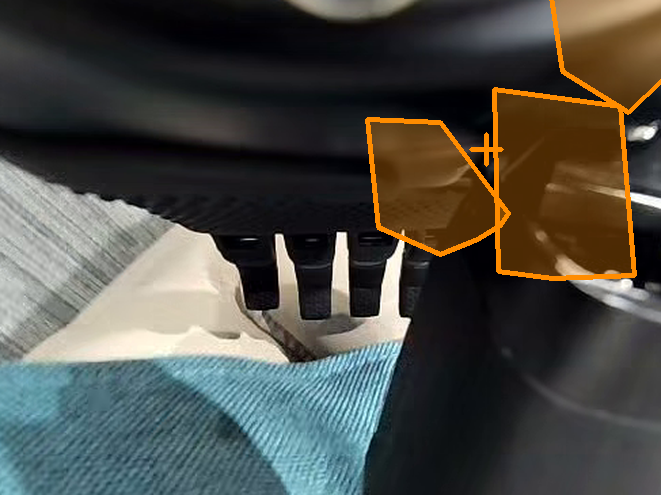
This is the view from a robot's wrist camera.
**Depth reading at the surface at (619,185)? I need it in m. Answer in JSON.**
{"estimate_m": 0.060}

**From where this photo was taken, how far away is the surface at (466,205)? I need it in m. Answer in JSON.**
{"estimate_m": 0.071}

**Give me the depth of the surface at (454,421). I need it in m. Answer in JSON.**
{"estimate_m": 0.068}

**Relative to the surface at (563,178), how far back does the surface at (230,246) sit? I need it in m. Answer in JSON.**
{"estimate_m": 0.054}

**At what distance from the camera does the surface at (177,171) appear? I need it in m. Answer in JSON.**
{"estimate_m": 0.068}

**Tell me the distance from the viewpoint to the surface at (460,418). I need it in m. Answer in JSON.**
{"estimate_m": 0.067}

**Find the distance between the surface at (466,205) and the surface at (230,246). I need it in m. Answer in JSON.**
{"estimate_m": 0.067}

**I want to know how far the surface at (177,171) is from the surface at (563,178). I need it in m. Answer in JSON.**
{"estimate_m": 0.060}

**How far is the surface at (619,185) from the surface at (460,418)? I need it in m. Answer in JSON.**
{"estimate_m": 0.044}

